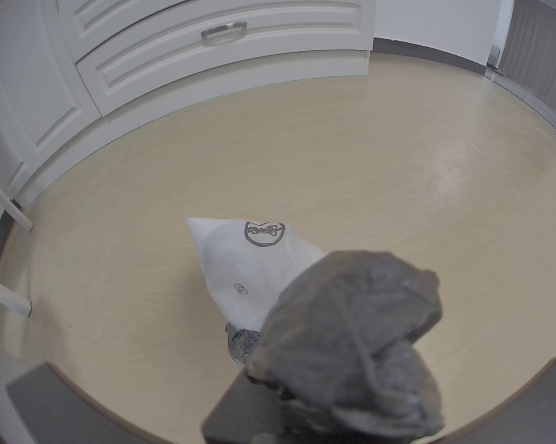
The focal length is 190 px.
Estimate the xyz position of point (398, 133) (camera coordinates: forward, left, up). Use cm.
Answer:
(24.7, -19.5, 14.6)

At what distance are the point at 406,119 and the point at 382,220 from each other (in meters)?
0.26

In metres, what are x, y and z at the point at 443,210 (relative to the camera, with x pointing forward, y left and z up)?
(0.159, -0.184, 0.013)

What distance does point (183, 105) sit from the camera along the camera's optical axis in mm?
441

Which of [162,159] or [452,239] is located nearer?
[452,239]

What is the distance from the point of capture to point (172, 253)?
0.600 feet

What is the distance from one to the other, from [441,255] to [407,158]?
14.6 cm

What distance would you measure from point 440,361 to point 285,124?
36.2 cm

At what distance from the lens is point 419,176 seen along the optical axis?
0.19 metres

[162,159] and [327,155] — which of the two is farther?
[162,159]

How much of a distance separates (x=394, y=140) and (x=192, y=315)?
13.39 inches

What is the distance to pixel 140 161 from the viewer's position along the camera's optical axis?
1.033ft

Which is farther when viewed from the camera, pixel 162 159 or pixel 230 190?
pixel 162 159

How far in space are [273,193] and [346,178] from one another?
87 millimetres

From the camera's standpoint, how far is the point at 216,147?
28.6cm

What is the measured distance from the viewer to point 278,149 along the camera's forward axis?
25.5 centimetres

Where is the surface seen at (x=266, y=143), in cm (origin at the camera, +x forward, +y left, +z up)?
(26.7, 1.8, 11.7)

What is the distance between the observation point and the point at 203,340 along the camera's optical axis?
0.432 feet

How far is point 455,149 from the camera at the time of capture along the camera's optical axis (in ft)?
0.70

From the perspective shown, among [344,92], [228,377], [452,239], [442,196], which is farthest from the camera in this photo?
[344,92]

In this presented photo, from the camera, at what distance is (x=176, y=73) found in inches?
14.12

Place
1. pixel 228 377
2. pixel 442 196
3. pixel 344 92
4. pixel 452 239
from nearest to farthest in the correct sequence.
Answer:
pixel 228 377 < pixel 452 239 < pixel 442 196 < pixel 344 92

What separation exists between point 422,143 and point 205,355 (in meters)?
0.38
